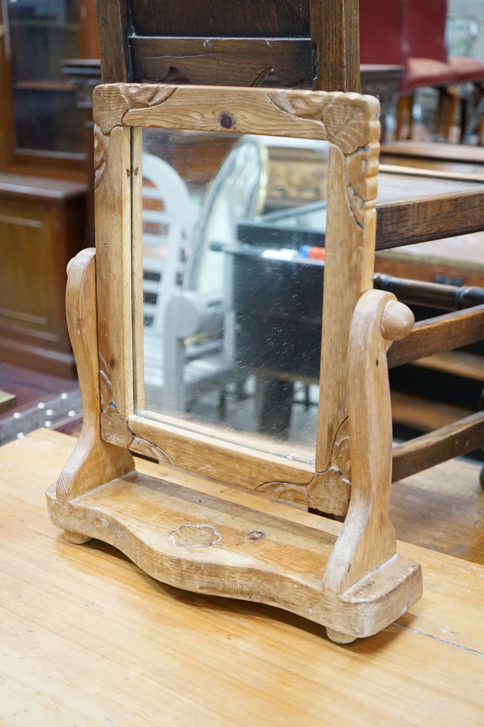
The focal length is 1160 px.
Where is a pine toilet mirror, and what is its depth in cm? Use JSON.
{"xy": [347, 389], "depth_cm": 112.0}
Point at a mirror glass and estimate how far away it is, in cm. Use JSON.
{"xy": [233, 286], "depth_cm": 136.1}
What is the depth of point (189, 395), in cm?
129.8
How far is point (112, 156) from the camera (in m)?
1.233
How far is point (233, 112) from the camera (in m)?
1.146
